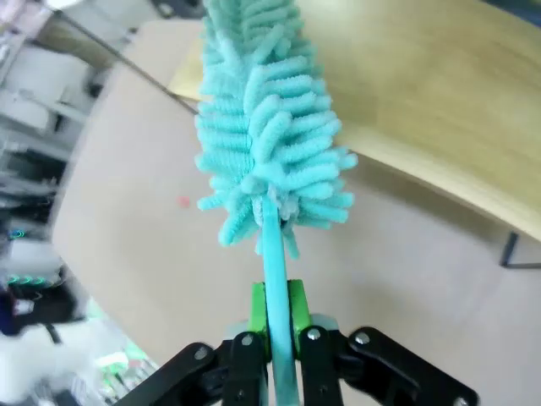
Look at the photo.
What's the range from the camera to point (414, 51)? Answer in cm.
17.6 centimeters

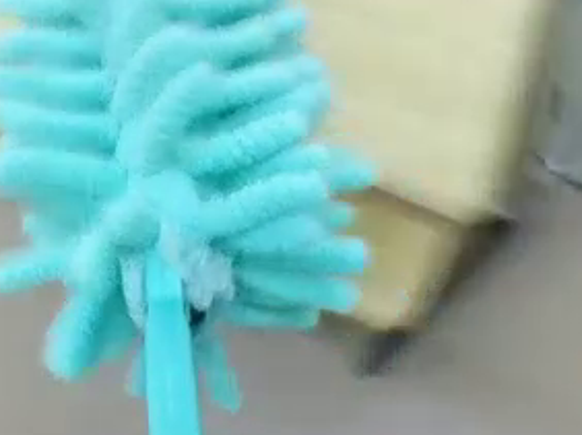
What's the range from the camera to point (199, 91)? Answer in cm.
14.7 centimeters

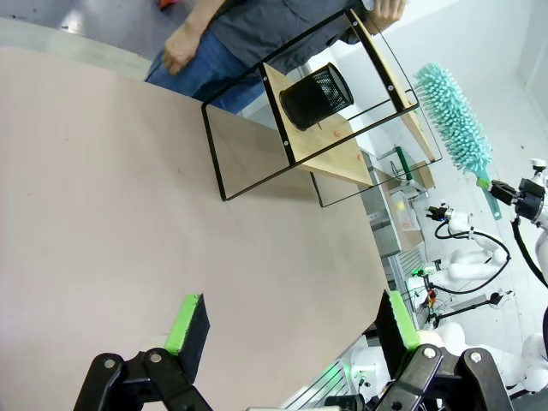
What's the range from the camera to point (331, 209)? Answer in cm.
101.5 centimeters

